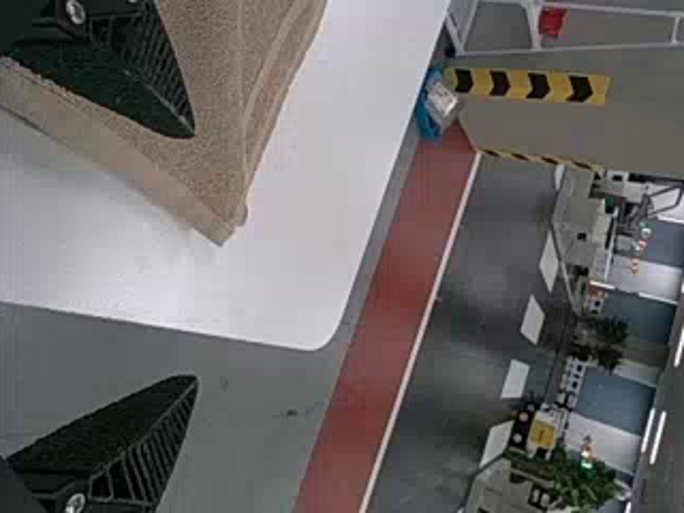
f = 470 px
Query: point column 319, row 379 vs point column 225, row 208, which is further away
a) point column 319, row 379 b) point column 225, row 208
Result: a
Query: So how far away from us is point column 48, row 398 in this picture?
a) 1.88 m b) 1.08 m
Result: b
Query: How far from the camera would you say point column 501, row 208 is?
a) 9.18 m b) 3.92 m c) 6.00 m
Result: b
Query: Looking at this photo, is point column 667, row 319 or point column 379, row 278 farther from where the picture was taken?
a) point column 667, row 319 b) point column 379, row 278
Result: a
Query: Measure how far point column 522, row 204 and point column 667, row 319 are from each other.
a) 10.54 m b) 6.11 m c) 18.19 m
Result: a
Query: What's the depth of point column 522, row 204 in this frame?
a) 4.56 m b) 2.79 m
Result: a
